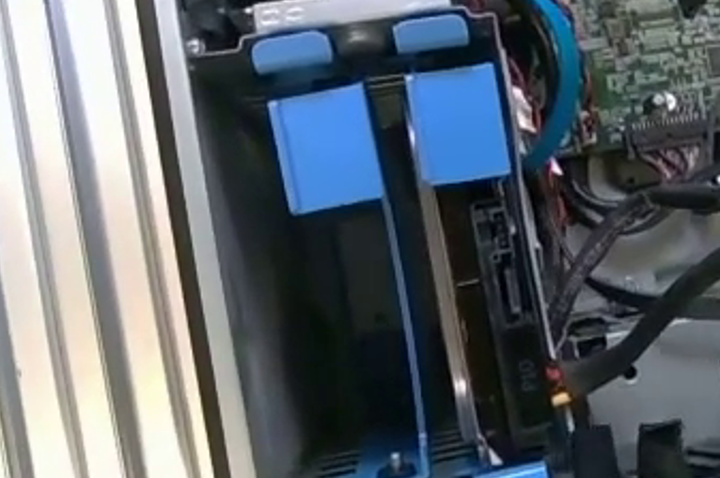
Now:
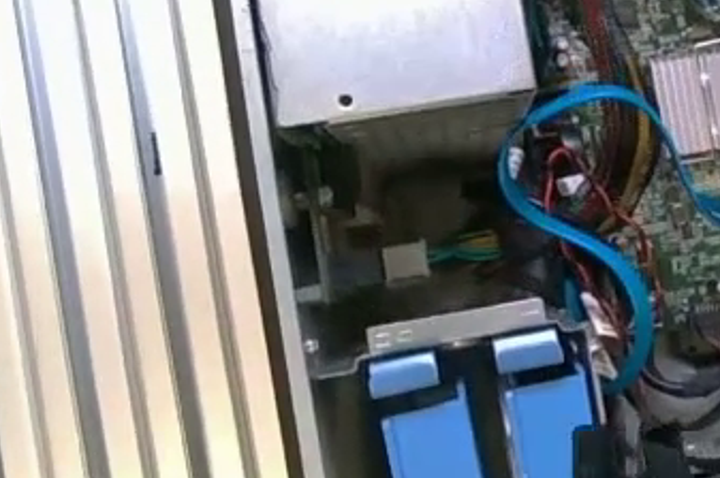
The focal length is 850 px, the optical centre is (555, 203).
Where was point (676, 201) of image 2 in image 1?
[610, 17]
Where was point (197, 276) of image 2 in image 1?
[103, 95]
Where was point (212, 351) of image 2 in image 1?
[118, 173]
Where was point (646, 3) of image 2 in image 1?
out of view
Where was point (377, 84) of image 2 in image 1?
out of view
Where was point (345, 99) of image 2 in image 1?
out of view
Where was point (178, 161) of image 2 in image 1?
out of view
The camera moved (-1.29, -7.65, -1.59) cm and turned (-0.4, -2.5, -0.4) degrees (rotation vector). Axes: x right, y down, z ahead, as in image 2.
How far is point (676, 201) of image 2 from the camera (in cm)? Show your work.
Match in image 1: (610, 17)
Lens distortion: small
Corrected for the turn = (610, 17) rotated by (0.4, 2.5, 0.4) degrees = (649, 11)
Shift in y = 11 − 201 = -190 px
Pixels from centre = 11 − 203 = -192 px
Depth = (focal length × move down − pixels from centre × move ahead) / shift = (850 × (-7.65) − (-192) × (-1.59)) / (-190) = (-6502.5 − 305.28) / (-190) = -6807.78 / (-190) = 35.8 cm
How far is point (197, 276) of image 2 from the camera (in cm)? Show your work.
Match in image 1: (103, 95)
Lens distortion: small
Corrected for the turn = (103, 95) rotated by (0.4, 2.5, 0.4) degrees = (150, 88)
Shift in y = 88 − 276 = -188 px
Pixels from centre = 88 − 203 = -115 px
Depth = (focal length × move down − pixels from centre × move ahead) / shift = (850 × (-7.65) − (-115) × (-1.59)) / (-188) = (-6502.5 − 182.85) / (-188) = -6685.35 / (-188) = 35.6 cm
